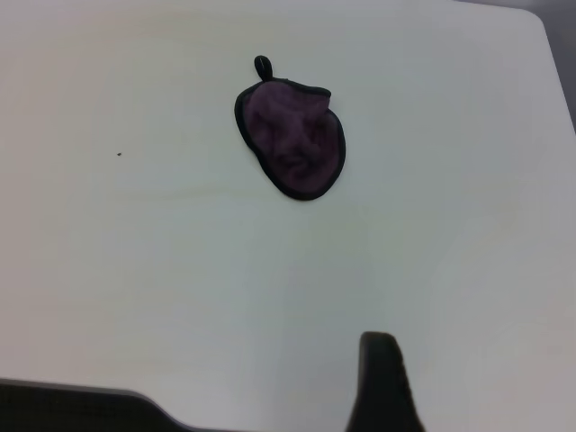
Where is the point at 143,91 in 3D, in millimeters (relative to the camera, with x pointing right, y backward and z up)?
(-160, -632, 149)

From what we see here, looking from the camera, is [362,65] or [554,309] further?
[362,65]

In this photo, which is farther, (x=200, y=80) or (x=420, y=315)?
(x=200, y=80)

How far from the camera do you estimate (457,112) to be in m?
0.660

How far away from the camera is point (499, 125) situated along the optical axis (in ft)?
2.147

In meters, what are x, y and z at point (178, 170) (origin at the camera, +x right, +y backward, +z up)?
(-0.110, -0.578, 0.053)

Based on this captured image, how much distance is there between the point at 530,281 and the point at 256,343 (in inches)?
10.94

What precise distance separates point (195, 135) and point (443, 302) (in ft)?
1.029

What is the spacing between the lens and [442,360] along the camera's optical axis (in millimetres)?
494

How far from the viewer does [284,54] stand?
687 millimetres

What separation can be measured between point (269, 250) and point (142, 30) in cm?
34.6

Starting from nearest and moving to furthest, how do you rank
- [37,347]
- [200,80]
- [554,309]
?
[37,347] < [554,309] < [200,80]

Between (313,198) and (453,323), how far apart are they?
0.600 ft

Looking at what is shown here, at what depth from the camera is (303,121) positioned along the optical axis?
0.596 meters

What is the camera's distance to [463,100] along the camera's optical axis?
67.1 centimetres

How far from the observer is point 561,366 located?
500mm

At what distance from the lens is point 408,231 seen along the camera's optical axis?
0.563 metres

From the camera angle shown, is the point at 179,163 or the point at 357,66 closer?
the point at 179,163

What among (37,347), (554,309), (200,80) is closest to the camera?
(37,347)

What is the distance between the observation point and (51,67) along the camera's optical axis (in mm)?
639

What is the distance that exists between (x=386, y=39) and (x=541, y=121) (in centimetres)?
21.8

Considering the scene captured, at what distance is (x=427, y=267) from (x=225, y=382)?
22.5 centimetres

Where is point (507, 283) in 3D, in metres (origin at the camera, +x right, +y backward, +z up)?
(0.220, -0.541, -0.062)
